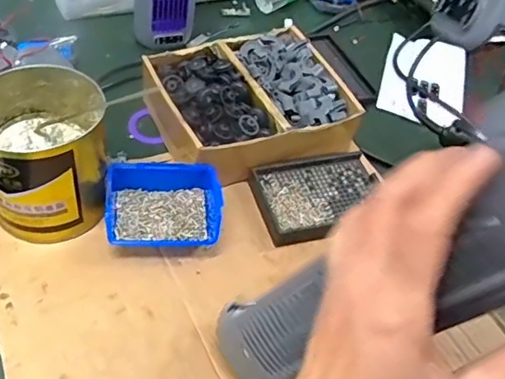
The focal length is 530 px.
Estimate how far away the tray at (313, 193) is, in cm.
58.7
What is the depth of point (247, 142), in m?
0.597
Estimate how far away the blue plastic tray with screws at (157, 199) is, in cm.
54.2
